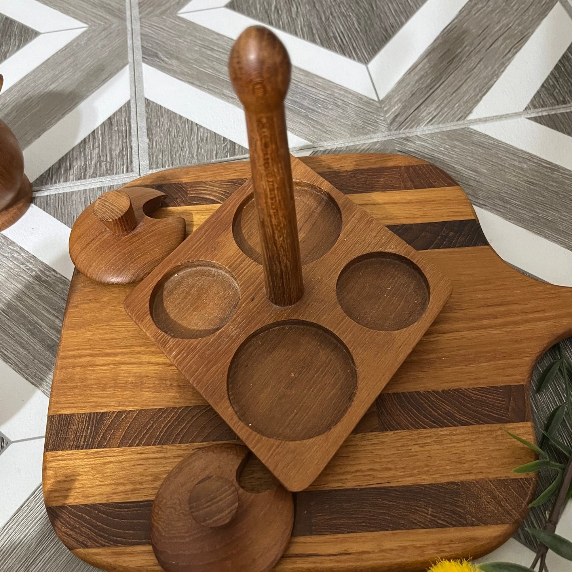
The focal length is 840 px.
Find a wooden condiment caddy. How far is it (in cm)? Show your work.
Position in the image: (289, 301)
Endpoints: (258, 27), (310, 483)
Apparent size = √((310 - 258)² + (483 - 27)²) = 459 px
True size ≈ 22.0 cm
Depth = focal length · true size / apparent size = 840 · 22.0 / 459 = 40.3 cm
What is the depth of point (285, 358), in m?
0.403
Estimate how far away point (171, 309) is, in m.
0.419
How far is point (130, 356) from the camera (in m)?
0.427
